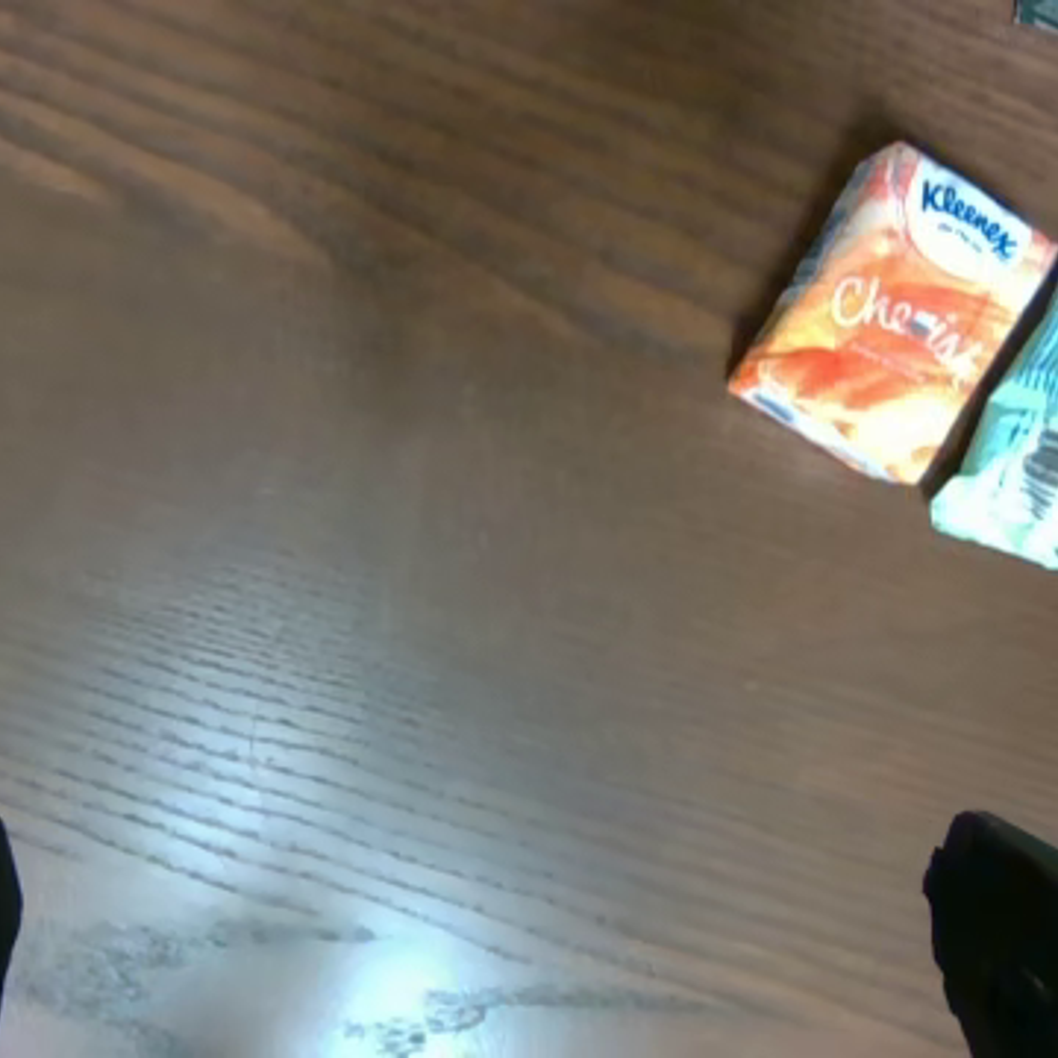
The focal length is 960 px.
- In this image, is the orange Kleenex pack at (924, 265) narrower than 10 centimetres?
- Yes
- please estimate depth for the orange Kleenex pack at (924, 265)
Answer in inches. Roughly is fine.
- 9 inches
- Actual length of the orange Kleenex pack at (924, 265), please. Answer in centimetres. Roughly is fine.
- 8 centimetres
